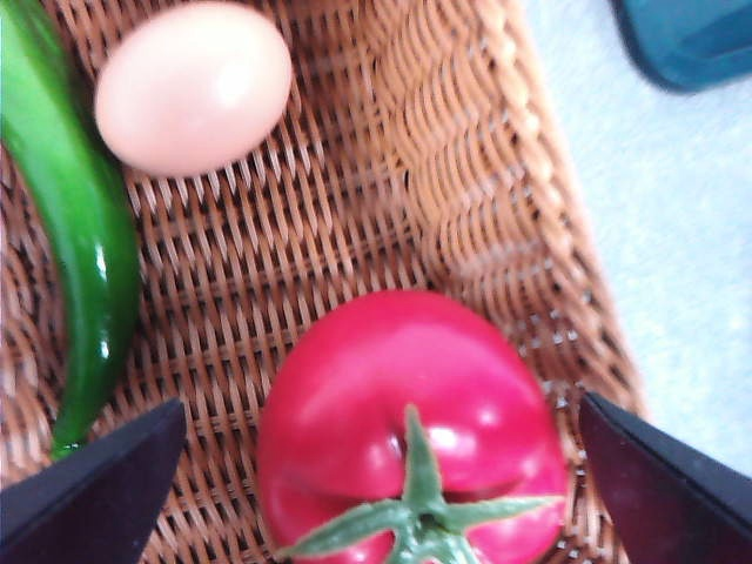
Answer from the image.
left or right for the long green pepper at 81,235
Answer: left
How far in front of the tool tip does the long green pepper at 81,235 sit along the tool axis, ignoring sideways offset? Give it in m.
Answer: about 0.047 m
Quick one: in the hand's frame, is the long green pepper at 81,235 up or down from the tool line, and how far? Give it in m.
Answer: 0.029 m up
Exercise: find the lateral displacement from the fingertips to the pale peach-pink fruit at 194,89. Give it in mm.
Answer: 56 mm left
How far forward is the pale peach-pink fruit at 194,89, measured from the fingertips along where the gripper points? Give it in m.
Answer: about 0.059 m
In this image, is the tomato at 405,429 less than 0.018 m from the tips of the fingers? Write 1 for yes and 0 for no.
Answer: 1
